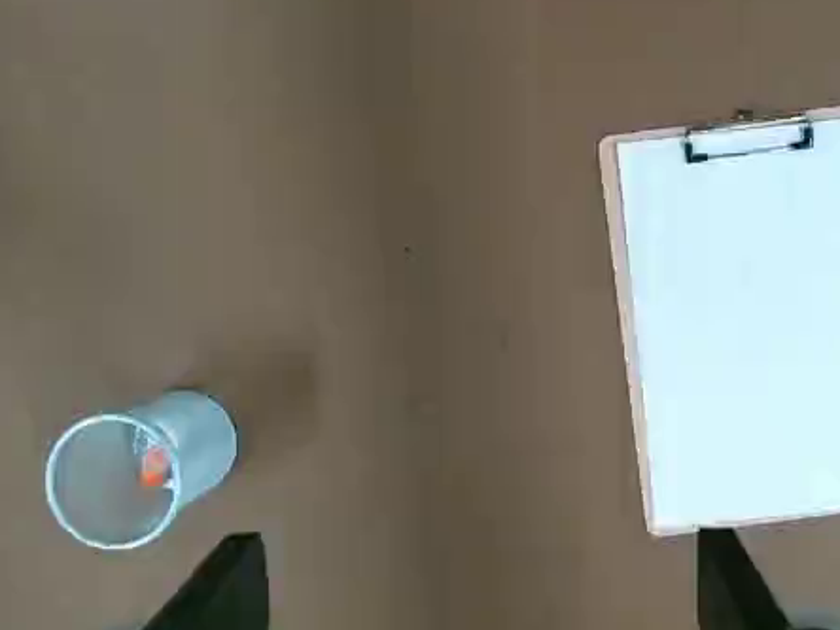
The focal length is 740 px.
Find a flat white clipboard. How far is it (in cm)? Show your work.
Position in the image: (772, 316)
Opposite edges: (745, 121), (794, 519)
Size in the image = √((794 − 745)² + (519 − 121)²) = 401 px
Actual size ≈ 31.0 cm
Distance = focal length × actual size ÷ size in the image = 740 × 31.0 ÷ 401 = 57.2 cm
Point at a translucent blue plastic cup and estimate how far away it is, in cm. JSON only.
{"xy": [135, 472], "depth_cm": 53.8}
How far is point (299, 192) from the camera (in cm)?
56.3
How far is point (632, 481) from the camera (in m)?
0.57
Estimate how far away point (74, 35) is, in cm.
56.1
